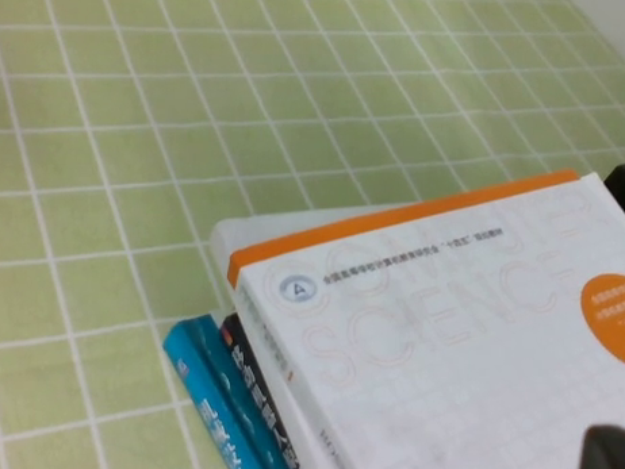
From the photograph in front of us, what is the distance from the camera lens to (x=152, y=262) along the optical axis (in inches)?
16.70

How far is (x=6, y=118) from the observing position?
46.2 cm

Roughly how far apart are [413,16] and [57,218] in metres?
0.346

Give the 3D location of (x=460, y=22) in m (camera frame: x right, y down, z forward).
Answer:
(0.118, -0.170, 0.663)

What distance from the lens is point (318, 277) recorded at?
0.299m

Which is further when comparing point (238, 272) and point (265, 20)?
point (265, 20)

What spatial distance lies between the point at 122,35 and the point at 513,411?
0.368 m

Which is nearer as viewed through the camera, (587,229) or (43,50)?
(587,229)

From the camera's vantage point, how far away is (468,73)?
619 mm

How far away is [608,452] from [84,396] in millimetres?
302

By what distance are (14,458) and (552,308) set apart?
230mm

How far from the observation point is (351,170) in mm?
513

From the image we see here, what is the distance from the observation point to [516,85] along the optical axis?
626 mm

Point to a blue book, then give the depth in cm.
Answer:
[221, 425], 33.1 cm

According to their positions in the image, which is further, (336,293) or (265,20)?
(265,20)

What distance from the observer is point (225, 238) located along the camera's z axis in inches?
12.28

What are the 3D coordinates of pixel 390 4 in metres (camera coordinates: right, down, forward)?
(0.061, -0.181, 0.650)

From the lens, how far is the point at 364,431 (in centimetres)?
26.5
